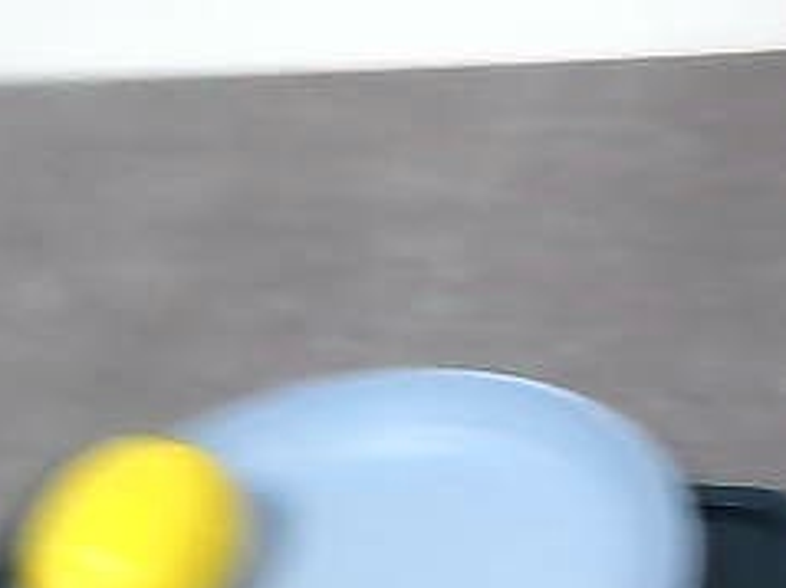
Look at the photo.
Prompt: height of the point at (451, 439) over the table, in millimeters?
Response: roughly 19 millimeters

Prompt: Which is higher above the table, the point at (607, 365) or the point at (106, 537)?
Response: the point at (106, 537)

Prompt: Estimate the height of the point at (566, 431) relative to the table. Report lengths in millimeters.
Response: roughly 30 millimeters

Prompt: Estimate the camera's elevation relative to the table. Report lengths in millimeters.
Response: roughly 318 millimeters

